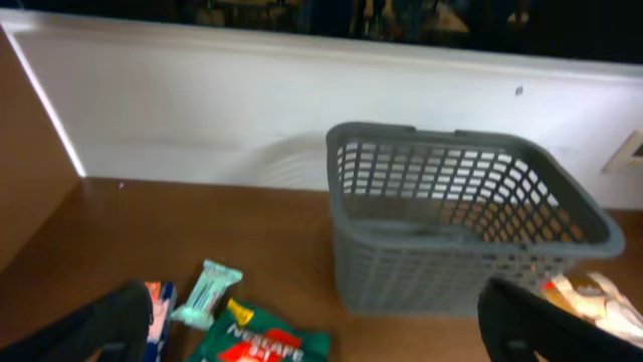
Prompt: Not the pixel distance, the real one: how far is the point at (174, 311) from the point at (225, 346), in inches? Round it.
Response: 6

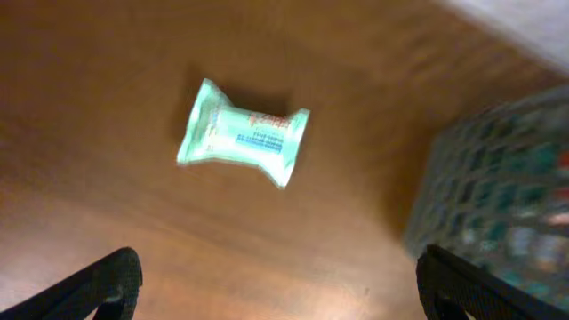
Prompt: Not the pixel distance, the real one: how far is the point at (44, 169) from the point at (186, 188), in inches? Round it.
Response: 6

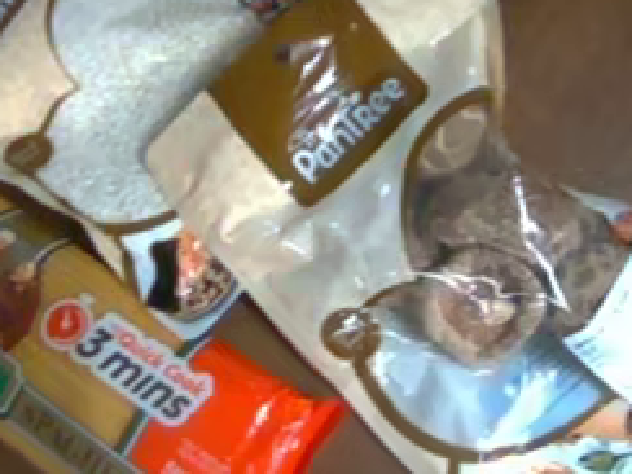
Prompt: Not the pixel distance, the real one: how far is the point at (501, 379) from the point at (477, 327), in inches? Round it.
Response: 1

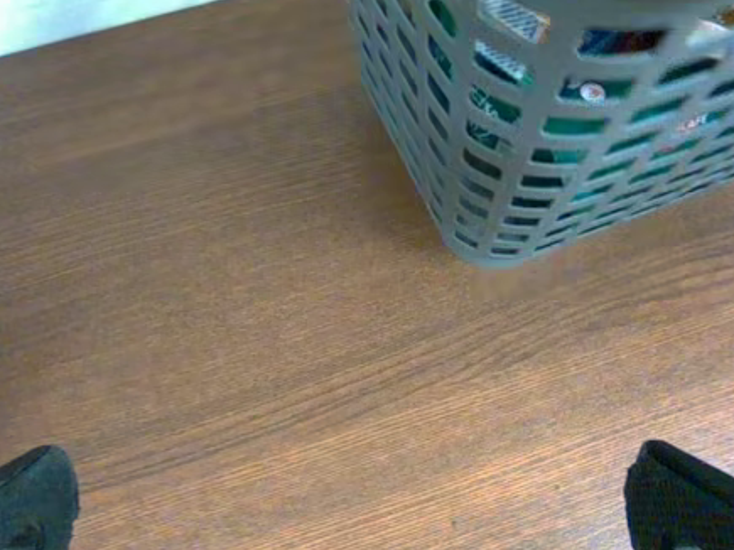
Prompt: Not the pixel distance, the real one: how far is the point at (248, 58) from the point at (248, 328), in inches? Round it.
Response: 10

